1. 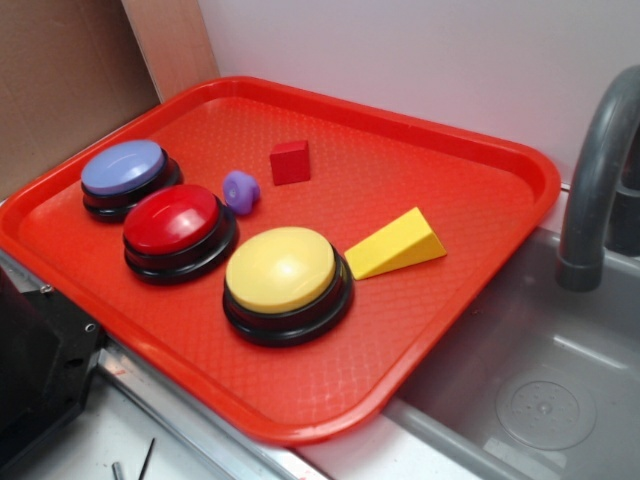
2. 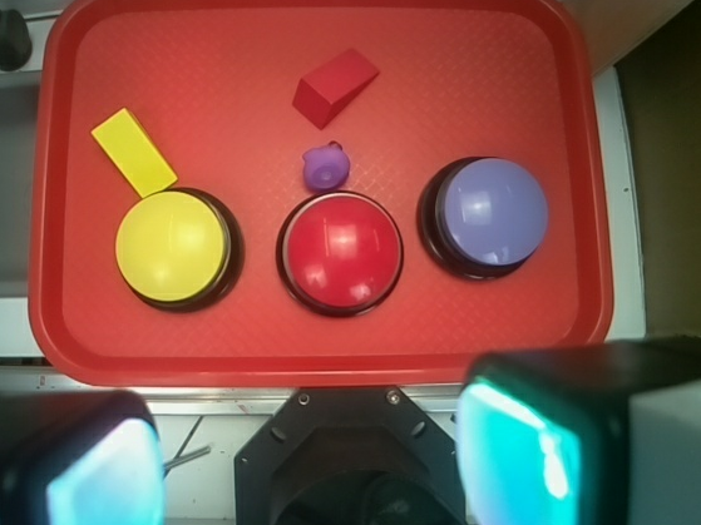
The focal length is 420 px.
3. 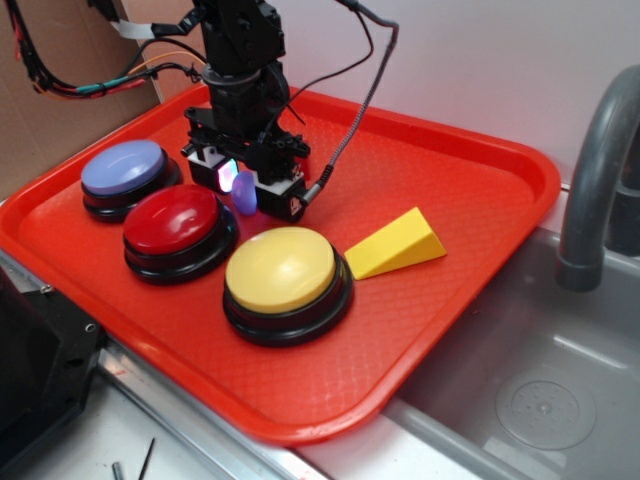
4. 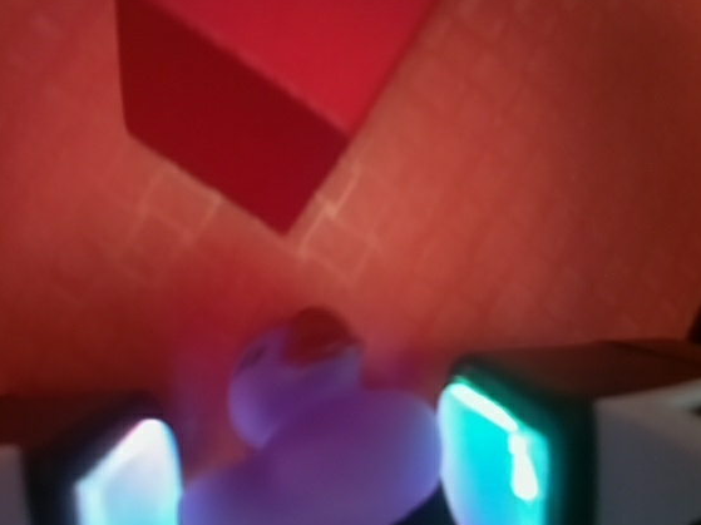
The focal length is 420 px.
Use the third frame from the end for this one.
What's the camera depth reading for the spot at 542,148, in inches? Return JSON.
{"answer_in": 12.6}

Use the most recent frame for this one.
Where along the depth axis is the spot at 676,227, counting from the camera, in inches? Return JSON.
{"answer_in": 3.4}

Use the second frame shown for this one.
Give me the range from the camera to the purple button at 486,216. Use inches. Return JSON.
{"answer_in": 10.7}

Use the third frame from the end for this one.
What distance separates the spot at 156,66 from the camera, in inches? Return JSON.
{"answer_in": 11.7}

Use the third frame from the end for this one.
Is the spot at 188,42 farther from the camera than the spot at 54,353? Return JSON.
{"answer": true}

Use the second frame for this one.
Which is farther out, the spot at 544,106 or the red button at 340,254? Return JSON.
{"answer": "spot at 544,106"}

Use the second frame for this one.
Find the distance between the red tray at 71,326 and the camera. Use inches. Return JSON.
{"answer_in": 10.6}

